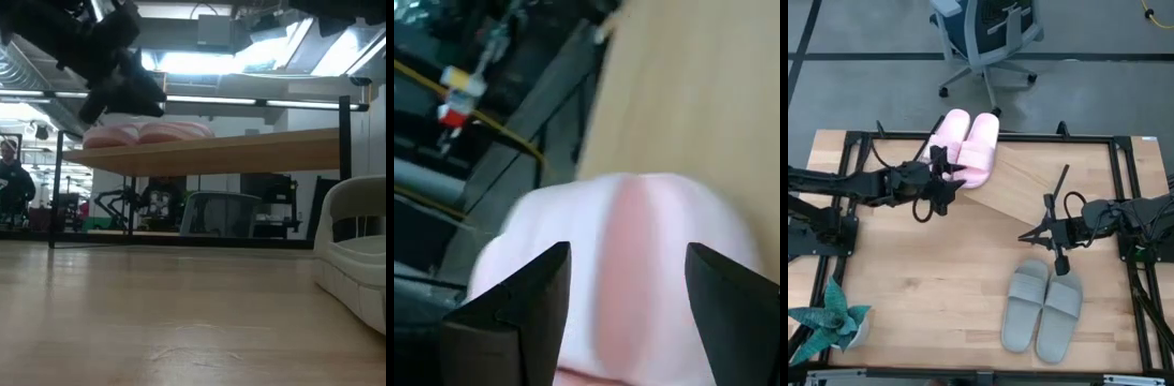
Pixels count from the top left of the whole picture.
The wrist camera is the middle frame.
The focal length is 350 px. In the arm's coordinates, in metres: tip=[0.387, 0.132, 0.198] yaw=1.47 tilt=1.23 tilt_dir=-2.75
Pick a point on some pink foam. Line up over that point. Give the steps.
Pink foam: at (621, 246)
Going straight down, the gripper lands at: (737, 295)
Error right in the image: about -0.017 m
Error up in the image: about 0.014 m
Image right, in the arm's axes = (cos(yaw), sin(yaw)) = (cos(1.47), sin(1.47)) = (0.101, 0.995)
Image up, in the arm's axes = (-sin(yaw), cos(yaw)) = (-0.995, 0.101)
Move = error right * image right + error up * image up = -0.017 * (0.101, 0.995) + 0.014 * (-0.995, 0.101) = (-0.016, -0.016) m
Goal = tip + move = (0.387, 0.132) + (-0.016, -0.016) = (0.371, 0.116) m
Length of the move = sqrt((-0.016)^2 + (-0.016)^2) = 0.023 m
Lined up before moving (within 0.02 m)? 0.023 >= 0.02, so no
